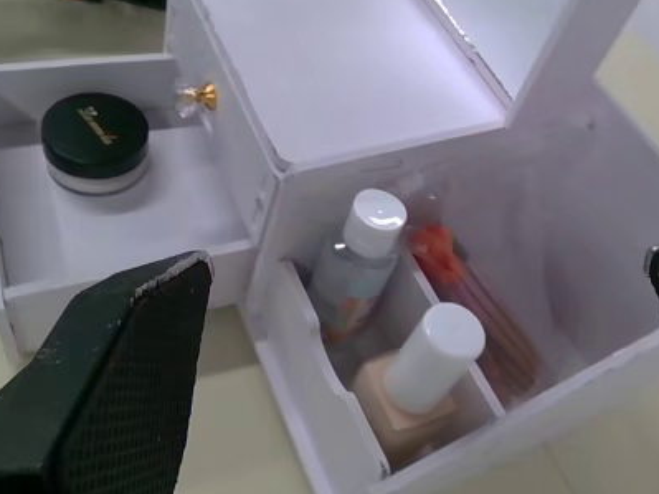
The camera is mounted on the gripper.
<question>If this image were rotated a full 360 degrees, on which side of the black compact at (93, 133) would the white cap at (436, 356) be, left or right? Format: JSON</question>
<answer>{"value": "right"}</answer>
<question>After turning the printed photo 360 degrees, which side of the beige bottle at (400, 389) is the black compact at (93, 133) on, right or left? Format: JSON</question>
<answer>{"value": "left"}</answer>
